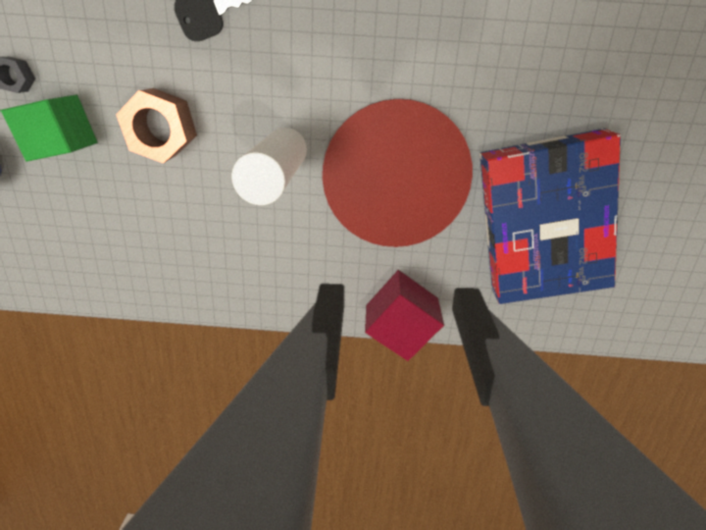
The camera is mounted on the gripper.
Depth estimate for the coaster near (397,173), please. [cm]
Estimated at 30.6 cm.
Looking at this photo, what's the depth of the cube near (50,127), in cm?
It's 27.7 cm away.
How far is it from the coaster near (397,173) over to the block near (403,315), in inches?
Close to 3.8 in.
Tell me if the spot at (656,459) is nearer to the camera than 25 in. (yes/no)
no
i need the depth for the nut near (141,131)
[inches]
Approximately 11.7 in.
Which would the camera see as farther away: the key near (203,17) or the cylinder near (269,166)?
That would be the key.
